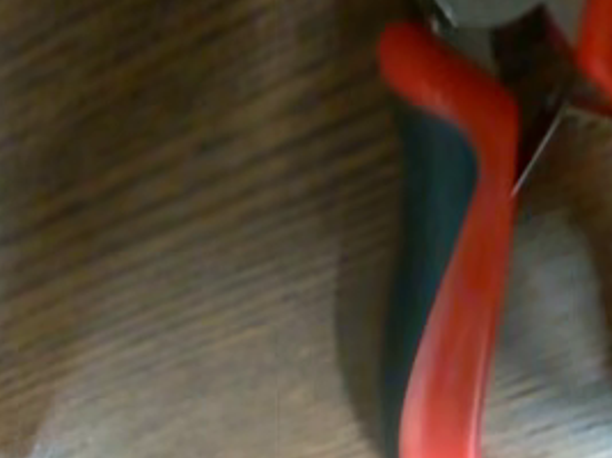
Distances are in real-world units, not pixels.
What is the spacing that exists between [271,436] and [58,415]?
0.091 ft

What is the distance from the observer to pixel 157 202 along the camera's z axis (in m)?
0.080

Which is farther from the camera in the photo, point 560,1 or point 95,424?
point 95,424

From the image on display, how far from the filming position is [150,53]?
7.1 cm

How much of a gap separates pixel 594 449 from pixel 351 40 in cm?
6.9

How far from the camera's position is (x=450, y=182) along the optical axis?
2.70 inches

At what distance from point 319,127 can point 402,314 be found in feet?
0.077

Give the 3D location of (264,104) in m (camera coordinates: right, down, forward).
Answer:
(-0.004, -0.012, 0.074)

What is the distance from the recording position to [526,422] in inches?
3.89

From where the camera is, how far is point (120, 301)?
0.087 meters

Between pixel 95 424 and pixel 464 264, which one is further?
pixel 95 424

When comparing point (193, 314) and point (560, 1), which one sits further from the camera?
point (193, 314)

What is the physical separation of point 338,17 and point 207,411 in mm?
54

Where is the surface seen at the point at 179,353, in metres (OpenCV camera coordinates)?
(-0.015, 0.015, 0.092)

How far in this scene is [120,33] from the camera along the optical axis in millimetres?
70

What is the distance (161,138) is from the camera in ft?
0.249

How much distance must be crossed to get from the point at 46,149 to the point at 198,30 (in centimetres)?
2.1

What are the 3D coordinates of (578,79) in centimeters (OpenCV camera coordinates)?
(2.7, -1.5, 7.1)

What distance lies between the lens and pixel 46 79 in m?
0.072

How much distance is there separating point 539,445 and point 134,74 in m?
0.072

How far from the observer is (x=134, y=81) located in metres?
0.073
